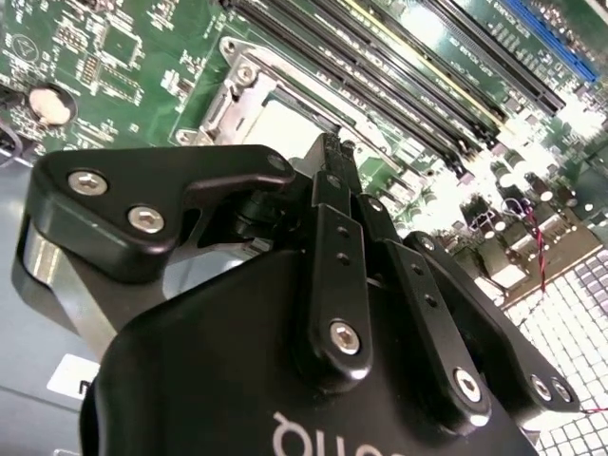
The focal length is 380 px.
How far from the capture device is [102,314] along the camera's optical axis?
0.068 metres

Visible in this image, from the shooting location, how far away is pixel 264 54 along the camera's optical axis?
18.1cm

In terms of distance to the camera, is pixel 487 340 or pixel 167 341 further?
pixel 487 340

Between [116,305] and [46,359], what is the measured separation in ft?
0.414

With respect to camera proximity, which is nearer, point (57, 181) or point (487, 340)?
point (57, 181)

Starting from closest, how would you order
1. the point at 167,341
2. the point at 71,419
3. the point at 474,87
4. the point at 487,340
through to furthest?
the point at 167,341 < the point at 487,340 < the point at 71,419 < the point at 474,87

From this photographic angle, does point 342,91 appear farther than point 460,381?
Yes

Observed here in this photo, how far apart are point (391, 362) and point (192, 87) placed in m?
0.170

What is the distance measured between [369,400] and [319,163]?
0.098m

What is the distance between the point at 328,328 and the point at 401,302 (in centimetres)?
3.1

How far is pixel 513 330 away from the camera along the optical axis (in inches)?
4.11

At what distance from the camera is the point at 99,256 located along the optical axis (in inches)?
2.79

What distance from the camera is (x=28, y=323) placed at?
0.546 ft

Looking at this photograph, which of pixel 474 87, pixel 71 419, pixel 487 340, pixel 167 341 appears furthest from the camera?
pixel 474 87

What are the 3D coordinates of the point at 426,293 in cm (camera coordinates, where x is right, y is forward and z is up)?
(3.1, 9.3, -1.6)

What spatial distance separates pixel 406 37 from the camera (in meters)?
0.173

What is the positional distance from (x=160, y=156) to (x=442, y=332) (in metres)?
0.078

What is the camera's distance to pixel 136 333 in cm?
5.9

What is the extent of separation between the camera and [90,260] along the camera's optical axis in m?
0.072

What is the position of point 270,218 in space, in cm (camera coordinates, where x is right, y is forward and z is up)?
(-1.0, 11.6, 0.2)

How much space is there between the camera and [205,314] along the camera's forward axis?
0.220ft

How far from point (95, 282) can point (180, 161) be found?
3.6 centimetres

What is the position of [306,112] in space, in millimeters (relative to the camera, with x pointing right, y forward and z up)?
(2, 195, 59)
